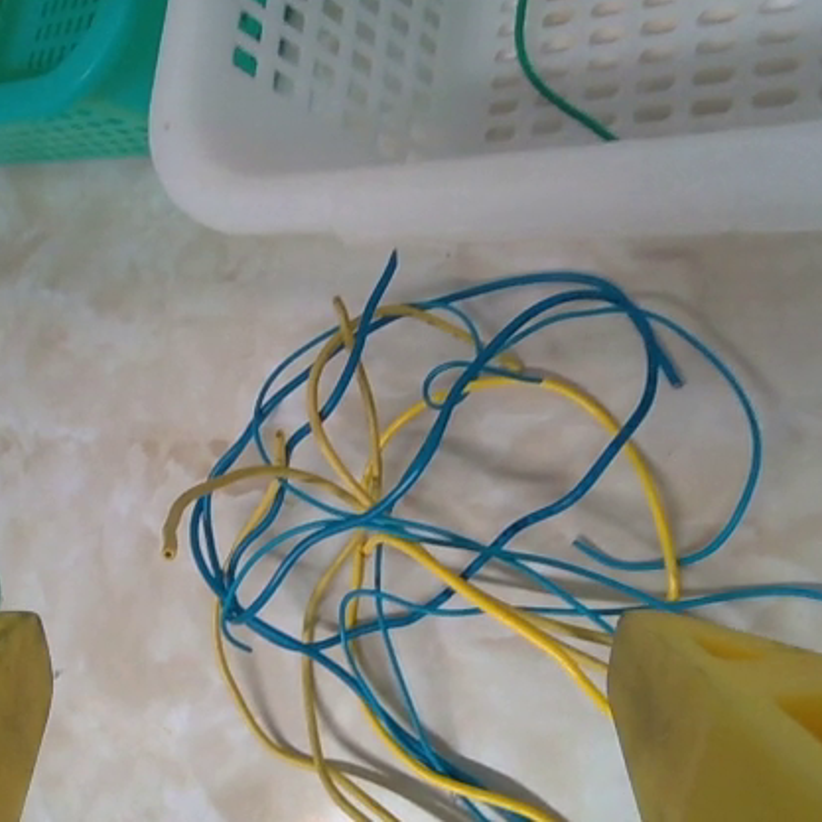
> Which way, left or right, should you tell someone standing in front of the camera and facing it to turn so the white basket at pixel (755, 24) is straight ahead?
Left
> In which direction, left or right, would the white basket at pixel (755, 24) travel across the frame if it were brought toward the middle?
Left
